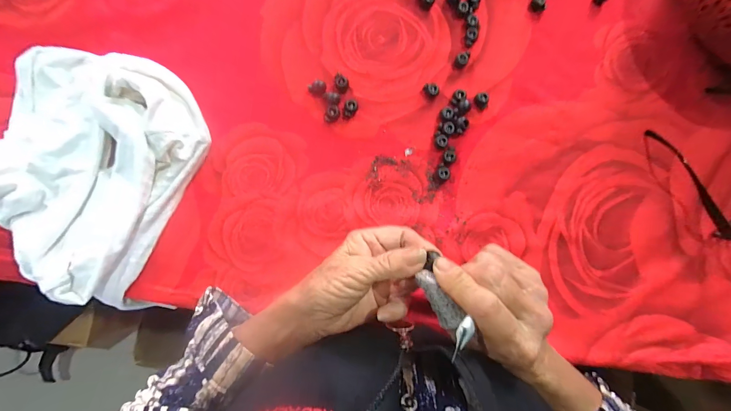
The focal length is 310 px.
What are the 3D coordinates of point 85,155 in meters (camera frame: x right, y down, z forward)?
(-0.260, -0.046, 0.289)

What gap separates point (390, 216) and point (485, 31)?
0.241 m

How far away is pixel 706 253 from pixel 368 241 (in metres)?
0.390

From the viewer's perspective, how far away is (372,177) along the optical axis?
34.2cm

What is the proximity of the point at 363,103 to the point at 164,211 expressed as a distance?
23.4 centimetres

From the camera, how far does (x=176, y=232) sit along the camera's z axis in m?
0.316

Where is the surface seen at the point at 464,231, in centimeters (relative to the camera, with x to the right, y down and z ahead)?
(10.5, 2.8, 33.1)

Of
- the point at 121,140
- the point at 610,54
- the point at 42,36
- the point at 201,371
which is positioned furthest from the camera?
the point at 610,54

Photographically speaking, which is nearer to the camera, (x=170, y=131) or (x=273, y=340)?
(x=273, y=340)

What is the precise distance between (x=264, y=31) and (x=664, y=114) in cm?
47.1

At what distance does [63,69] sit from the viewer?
31.0 centimetres

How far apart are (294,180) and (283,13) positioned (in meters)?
0.188

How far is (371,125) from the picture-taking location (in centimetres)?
34.7

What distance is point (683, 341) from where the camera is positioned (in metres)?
0.333

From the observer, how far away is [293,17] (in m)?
0.348

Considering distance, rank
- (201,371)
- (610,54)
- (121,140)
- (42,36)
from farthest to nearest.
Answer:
1. (610,54)
2. (42,36)
3. (121,140)
4. (201,371)

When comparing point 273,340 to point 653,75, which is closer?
point 273,340

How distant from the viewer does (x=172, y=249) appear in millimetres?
315

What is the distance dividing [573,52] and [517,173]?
0.529 feet

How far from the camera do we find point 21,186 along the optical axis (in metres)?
0.276

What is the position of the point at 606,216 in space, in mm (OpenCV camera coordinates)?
(272, 12, 351)

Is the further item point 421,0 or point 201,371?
point 421,0

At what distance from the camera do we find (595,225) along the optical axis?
0.348 m
